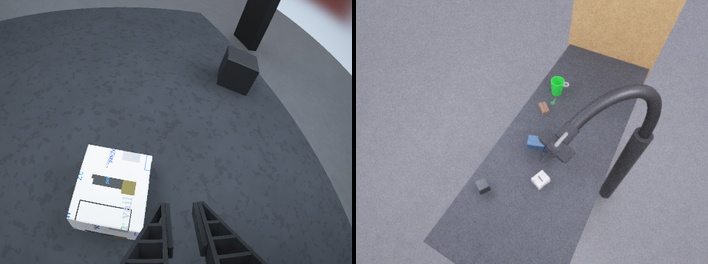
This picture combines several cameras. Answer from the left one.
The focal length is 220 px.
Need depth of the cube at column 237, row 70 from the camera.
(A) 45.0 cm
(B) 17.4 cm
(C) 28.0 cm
(C) 28.0 cm
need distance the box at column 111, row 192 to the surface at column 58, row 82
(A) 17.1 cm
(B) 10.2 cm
(A) 17.1 cm
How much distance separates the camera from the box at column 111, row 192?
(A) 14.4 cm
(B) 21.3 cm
(A) 14.4 cm
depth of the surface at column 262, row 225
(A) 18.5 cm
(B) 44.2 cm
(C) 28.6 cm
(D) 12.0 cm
(A) 18.5 cm
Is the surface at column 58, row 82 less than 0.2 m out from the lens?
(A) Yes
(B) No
(B) No
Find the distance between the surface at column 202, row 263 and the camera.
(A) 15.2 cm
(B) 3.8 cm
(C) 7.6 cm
(A) 15.2 cm
